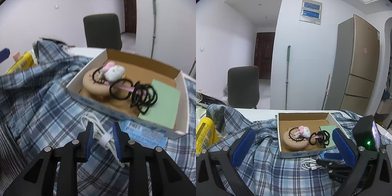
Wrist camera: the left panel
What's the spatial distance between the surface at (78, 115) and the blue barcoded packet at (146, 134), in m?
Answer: I'd say 0.132m.
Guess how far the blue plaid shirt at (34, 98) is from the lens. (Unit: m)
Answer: 0.200m or so.
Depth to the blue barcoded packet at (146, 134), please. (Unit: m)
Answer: Depth: 0.120m.
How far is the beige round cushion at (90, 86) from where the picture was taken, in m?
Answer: 0.175m from the camera.
